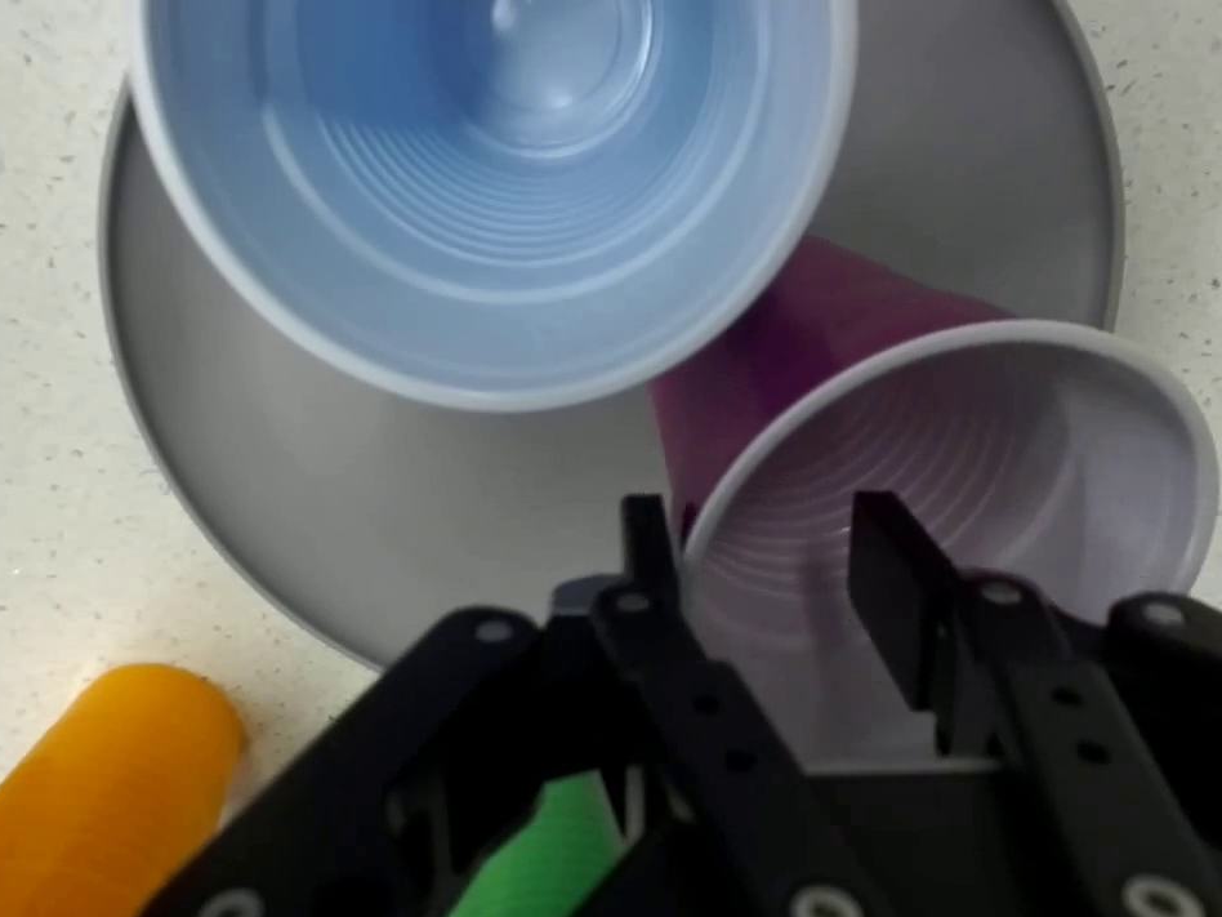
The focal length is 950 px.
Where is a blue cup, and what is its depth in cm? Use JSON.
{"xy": [539, 253], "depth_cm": 17.4}
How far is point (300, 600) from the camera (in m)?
0.30
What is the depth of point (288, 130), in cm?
14.7
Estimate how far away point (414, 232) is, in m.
0.17
